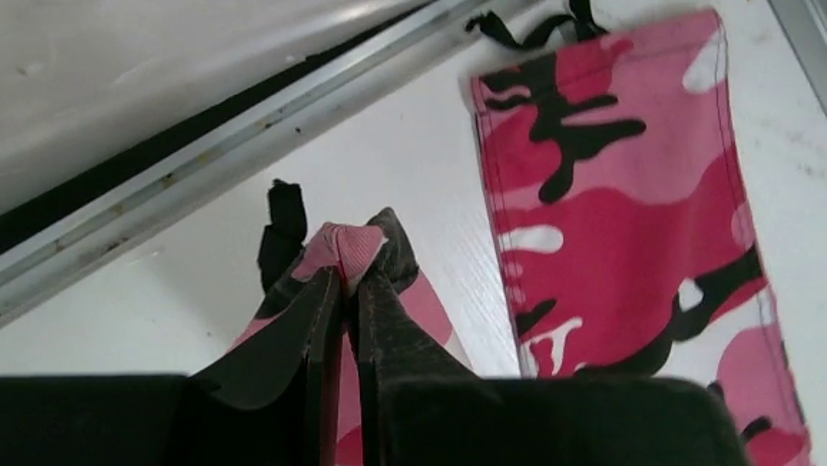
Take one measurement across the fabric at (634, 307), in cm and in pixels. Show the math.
Actual size ~ 18.8 cm
Edges: (516, 332), (766, 280)
Size in the image = sqrt((766 - 516)**2 + (332 - 280)**2) = 255 px
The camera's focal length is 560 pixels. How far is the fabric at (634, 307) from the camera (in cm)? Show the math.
Distance = focal length * actual size / size in the image = 560 * 18.8 / 255 = 41.3 cm
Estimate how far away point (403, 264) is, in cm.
14.3
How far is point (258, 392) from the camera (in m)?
0.070
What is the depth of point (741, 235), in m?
0.396
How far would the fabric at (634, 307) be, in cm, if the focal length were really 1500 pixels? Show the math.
Distance = focal length * actual size / size in the image = 1500 * 18.8 / 255 = 110.6 cm
